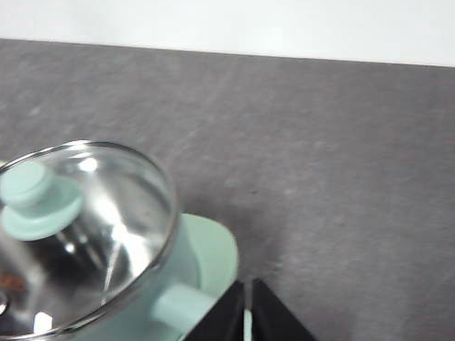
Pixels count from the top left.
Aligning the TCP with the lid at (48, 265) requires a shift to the left.
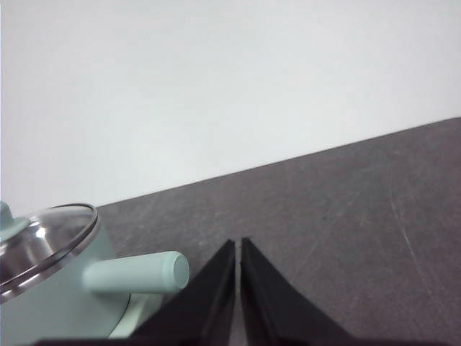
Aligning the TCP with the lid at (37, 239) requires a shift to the left.
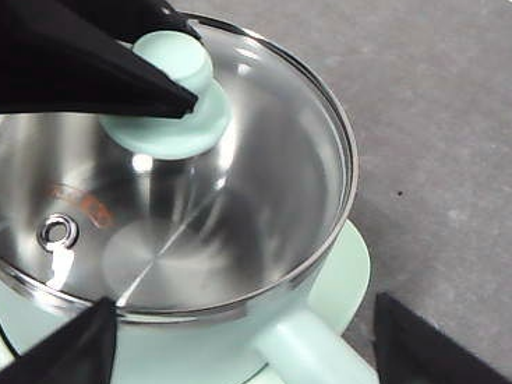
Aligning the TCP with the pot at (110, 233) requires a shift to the left.
